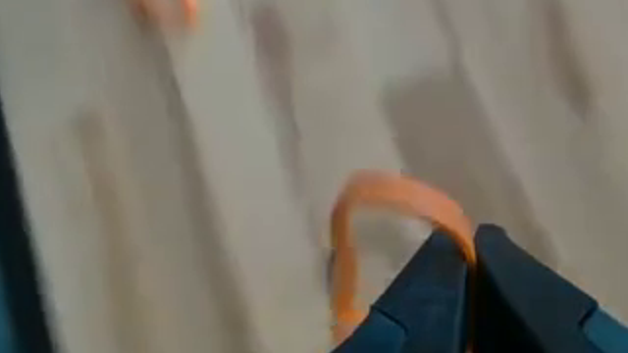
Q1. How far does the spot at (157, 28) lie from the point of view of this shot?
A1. 32.4 cm

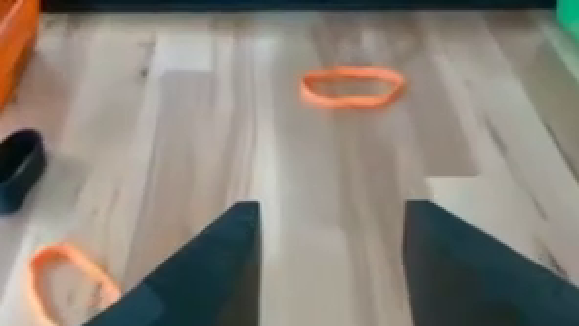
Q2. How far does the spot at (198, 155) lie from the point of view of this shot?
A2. 38.5 cm

